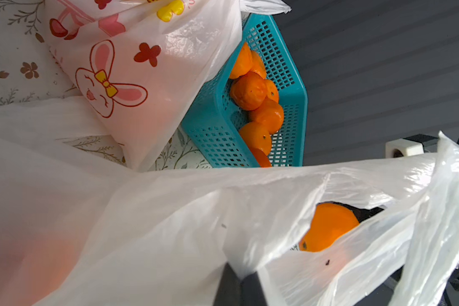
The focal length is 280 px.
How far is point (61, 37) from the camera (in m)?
0.285
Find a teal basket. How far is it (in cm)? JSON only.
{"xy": [214, 120], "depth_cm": 38.6}
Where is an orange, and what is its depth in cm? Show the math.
Position in the image: (256, 135)
Edge pixels: (244, 125), (270, 150)
Span in pixels = sqrt((270 - 244)^2 + (150 - 125)^2) = 36 px
Real span ≈ 6.9 cm
Distance = focal length * real span / span in pixels = 280 * 6.9 / 36 = 53.7 cm
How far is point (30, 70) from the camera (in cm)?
27.8
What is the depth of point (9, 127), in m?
0.241
